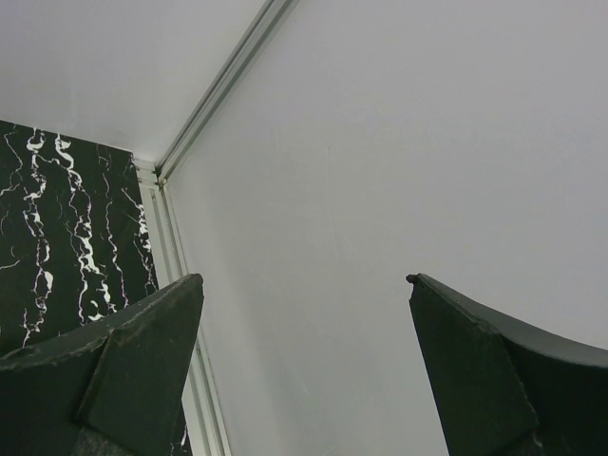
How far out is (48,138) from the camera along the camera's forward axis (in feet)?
2.015

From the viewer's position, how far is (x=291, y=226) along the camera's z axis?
1.716 feet

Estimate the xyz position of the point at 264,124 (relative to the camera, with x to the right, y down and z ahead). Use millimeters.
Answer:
(-67, -167, 578)

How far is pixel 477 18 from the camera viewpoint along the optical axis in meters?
0.371

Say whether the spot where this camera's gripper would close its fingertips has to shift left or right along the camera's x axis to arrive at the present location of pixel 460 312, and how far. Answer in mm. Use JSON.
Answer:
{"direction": "right", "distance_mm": 43}

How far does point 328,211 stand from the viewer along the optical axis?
48.1 cm

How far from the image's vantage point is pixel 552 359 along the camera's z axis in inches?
2.48

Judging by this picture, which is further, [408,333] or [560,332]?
[408,333]

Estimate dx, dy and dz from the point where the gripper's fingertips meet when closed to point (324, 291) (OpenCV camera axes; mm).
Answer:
(23, 56, 326)

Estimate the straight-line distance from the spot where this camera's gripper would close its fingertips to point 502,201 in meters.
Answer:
0.268

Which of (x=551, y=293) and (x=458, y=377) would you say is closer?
(x=458, y=377)

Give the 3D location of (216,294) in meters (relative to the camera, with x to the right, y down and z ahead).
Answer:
(-0.155, 0.106, 0.629)

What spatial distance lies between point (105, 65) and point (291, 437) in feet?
1.983

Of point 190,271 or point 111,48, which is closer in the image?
point 111,48

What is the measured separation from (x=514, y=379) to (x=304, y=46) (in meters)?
0.550

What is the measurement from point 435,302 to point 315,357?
0.383 m

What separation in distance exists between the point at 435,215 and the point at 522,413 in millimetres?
329

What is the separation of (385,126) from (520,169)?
15.7 centimetres

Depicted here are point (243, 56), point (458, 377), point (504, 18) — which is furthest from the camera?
point (243, 56)

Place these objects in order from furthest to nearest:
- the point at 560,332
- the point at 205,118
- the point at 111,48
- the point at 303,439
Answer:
the point at 205,118, the point at 111,48, the point at 303,439, the point at 560,332

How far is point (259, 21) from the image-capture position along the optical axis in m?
0.579

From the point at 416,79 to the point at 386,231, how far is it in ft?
0.564

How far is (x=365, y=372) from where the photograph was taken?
16.74 inches

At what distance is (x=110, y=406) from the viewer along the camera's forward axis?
0.081 m

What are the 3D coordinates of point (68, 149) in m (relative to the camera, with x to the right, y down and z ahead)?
(-0.407, -0.141, 0.628)

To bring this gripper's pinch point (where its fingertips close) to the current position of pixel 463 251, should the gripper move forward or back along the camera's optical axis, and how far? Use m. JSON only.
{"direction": "forward", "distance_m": 0.212}

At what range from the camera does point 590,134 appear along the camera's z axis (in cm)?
30.0
